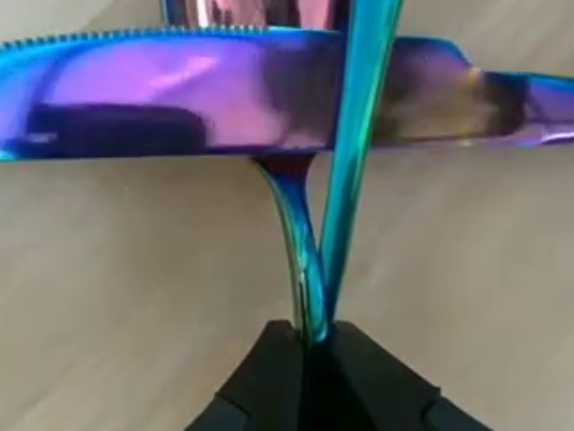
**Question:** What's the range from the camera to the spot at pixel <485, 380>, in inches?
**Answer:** About 5.2in.

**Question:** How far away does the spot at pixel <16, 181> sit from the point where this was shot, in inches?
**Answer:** It's about 4.4in away.

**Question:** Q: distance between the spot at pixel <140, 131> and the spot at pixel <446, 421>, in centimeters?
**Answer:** My estimate is 6.3cm.

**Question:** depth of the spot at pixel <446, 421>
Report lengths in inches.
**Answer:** The spot at pixel <446, 421> sits about 2.7in away.

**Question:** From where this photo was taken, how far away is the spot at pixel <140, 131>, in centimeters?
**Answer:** Its depth is about 9.4cm.

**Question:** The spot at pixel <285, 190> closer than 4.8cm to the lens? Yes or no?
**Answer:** no

